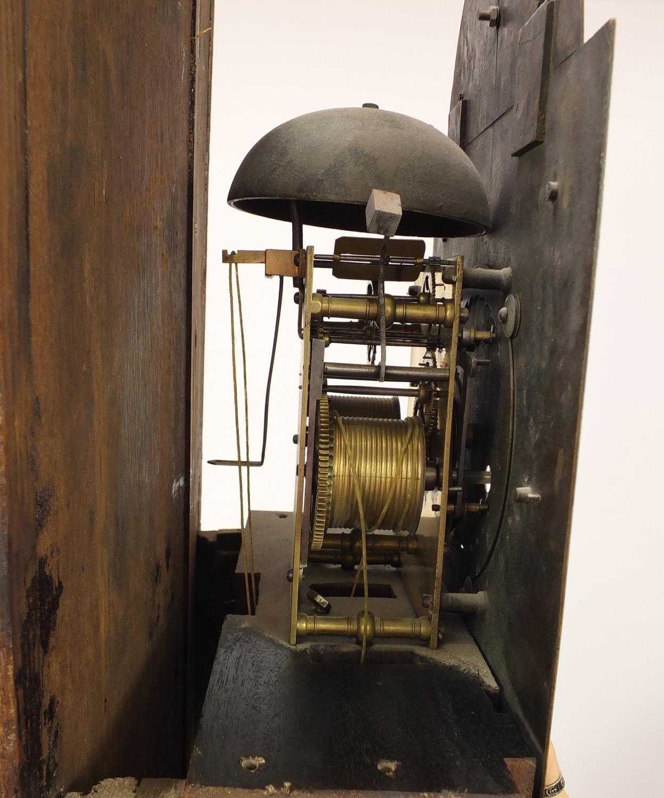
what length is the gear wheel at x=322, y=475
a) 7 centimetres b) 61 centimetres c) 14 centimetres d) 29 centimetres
a
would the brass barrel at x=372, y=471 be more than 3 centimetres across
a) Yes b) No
a
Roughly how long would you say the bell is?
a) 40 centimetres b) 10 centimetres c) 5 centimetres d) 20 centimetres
b
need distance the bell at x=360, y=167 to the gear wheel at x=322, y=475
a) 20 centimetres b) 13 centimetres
b
